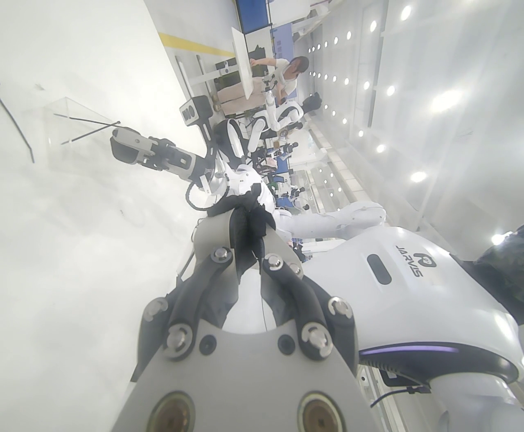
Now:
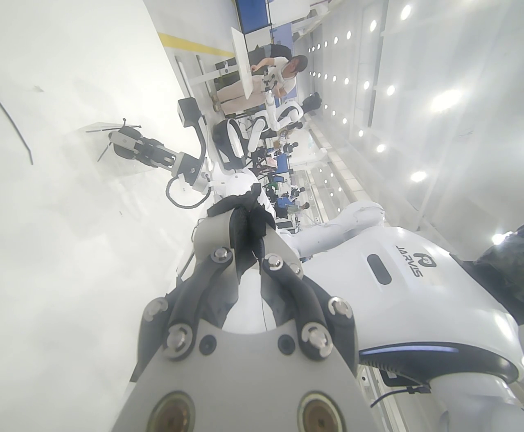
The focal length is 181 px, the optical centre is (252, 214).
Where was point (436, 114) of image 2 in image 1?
[436, 114]
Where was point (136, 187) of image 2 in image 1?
[136, 186]
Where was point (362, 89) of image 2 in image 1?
[362, 90]
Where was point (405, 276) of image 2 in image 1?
[405, 276]
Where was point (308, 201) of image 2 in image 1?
[307, 201]
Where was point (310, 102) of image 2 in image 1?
[310, 102]
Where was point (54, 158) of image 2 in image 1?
[54, 157]
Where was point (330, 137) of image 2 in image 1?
[330, 137]
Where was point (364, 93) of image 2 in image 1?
[364, 93]
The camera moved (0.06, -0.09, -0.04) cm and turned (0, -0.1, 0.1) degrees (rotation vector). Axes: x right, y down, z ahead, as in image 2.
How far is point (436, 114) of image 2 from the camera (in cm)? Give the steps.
Same point in image 1: (436, 114)
Lens distortion: small
With the camera's turn undone = (436, 114) rotated by (0, 0.1, -0.1) degrees = (436, 114)
Shift in x = 436 - 436 = 0 px, too small to triangulate
Depth ~ 326.4 cm
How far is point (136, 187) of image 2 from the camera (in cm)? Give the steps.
Same point in image 1: (136, 186)
Lens distortion: small
With the camera's turn undone = (136, 186) rotated by (0, 0.1, -0.1) degrees = (136, 186)
Shift in y = 186 - 187 = -1 px, too small to triangulate
Depth ~ 40.5 cm
